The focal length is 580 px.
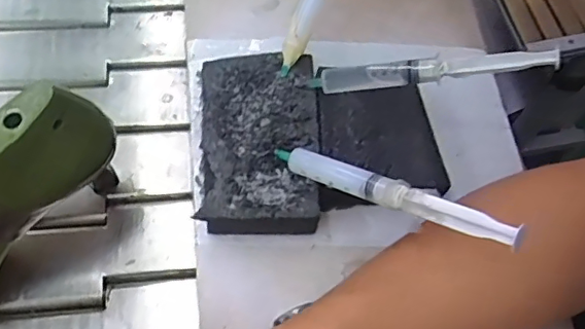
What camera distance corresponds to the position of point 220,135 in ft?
1.285

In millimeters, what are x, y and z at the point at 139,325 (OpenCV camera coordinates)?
(-112, 118, 420)

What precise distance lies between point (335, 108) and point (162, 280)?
18.3 cm

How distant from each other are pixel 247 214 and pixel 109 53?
23.4cm

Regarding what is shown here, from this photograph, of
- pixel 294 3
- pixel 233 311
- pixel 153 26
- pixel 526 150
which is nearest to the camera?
pixel 233 311

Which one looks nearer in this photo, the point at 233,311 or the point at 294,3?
the point at 233,311

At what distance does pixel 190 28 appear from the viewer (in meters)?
0.477

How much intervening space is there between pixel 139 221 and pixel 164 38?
17.4 centimetres

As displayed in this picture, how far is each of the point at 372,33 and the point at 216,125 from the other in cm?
17.4

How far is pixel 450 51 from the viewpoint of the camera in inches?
19.17

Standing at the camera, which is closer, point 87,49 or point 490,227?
point 490,227

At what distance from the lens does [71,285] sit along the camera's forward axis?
432 mm

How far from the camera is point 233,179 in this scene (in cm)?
38.0

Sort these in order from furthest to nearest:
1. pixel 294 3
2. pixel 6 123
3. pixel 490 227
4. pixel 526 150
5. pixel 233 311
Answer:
pixel 526 150
pixel 294 3
pixel 233 311
pixel 6 123
pixel 490 227

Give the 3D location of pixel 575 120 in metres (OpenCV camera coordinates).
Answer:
(0.575, -0.089, 1.171)

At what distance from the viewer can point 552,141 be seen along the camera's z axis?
1.194 m

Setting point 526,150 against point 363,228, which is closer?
point 363,228

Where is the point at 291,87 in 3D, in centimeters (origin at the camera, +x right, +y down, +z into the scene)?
(0.0, -5.5, 41.3)

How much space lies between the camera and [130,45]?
1.700ft

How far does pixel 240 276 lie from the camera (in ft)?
1.268

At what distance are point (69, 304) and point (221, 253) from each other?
0.421 feet

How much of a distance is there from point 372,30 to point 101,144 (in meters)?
0.244

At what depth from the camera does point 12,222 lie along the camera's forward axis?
358mm
